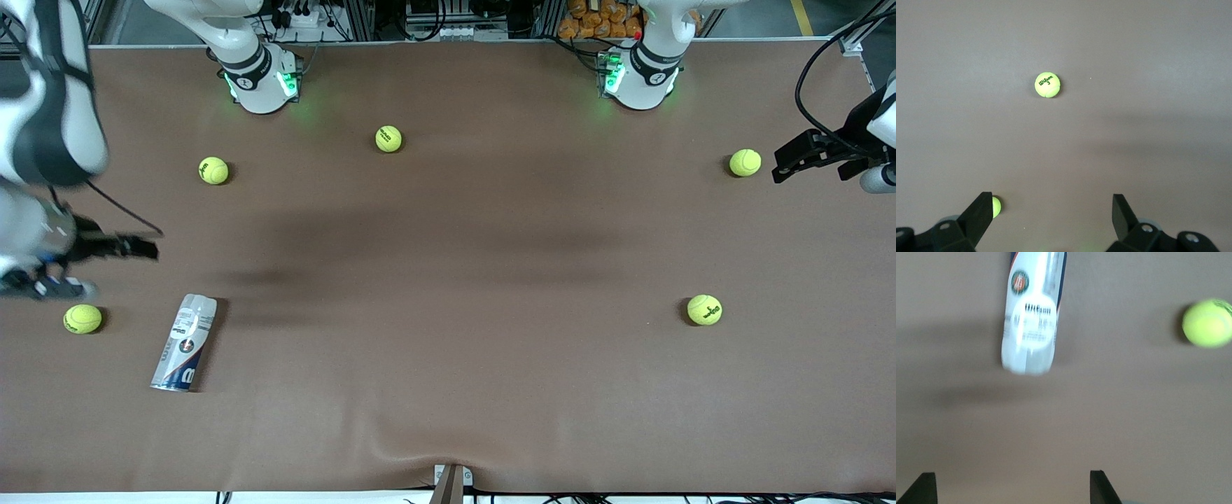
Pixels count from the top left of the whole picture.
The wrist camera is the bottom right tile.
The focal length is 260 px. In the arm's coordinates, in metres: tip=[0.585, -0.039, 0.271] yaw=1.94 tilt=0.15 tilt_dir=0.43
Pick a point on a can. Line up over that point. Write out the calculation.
Can: at (1036, 305)
Spot straight below the gripper: (1020, 373)
Offset right in the picture: about 0.023 m
Offset up in the picture: about 0.104 m
Picture right, in the arm's axes = (cos(yaw), sin(yaw)) = (cos(1.94), sin(1.94)) = (-0.361, 0.933)
Picture up, in the arm's axes = (-sin(yaw), cos(yaw)) = (-0.933, -0.361)
Move = offset right * picture right + offset up * picture up = 0.023 * (-0.361, 0.933) + 0.104 * (-0.933, -0.361) = (-0.105, -0.016) m
Goal = tip + move = (0.585, -0.039) + (-0.105, -0.016) = (0.480, -0.055) m
Length of the move = sqrt((-0.105)^2 + (-0.016)^2) = 0.106 m
Lined up before moving (within 0.02 m)? 0.106 >= 0.02, so no
